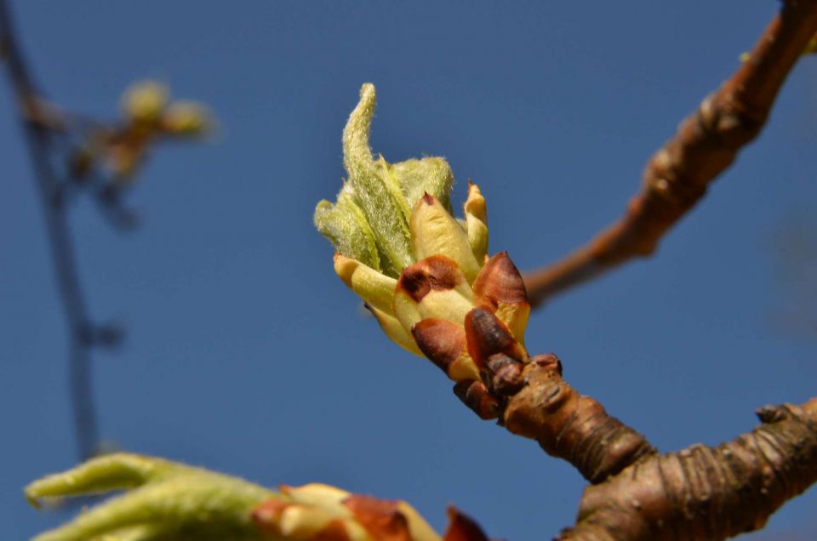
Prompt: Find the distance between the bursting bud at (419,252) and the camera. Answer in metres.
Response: Around 0.150 metres.

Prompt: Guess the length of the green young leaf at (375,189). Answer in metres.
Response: Around 0.019 metres.

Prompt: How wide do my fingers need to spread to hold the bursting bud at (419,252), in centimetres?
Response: Around 1.6 centimetres.

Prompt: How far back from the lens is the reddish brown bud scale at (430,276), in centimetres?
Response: Around 14.6 centimetres.

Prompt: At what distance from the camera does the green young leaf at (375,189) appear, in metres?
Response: Around 0.156 metres.

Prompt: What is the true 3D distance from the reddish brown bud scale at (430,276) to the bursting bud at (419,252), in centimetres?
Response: Around 0.5 centimetres.

